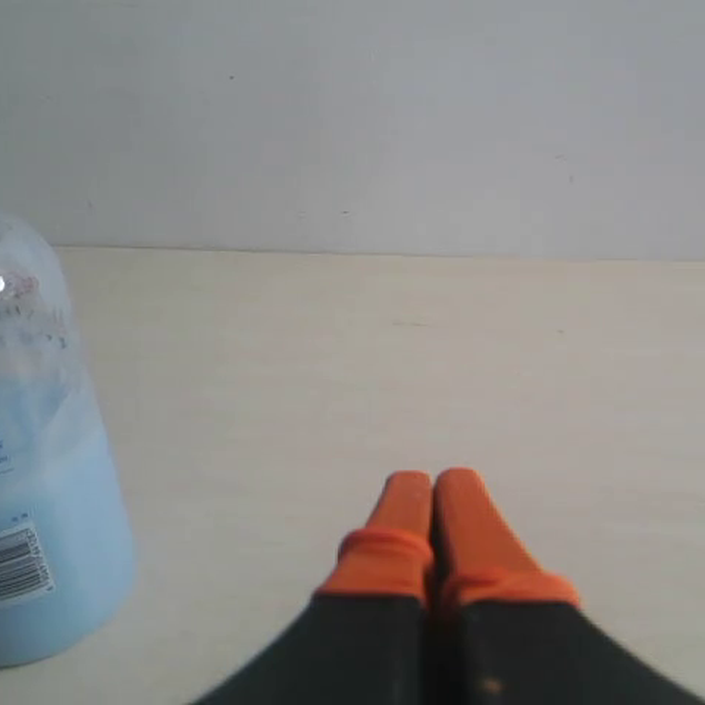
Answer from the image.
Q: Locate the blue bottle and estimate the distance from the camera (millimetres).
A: (22,483), 277 millimeters
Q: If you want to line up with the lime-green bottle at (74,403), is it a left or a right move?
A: lime-green bottle not visible
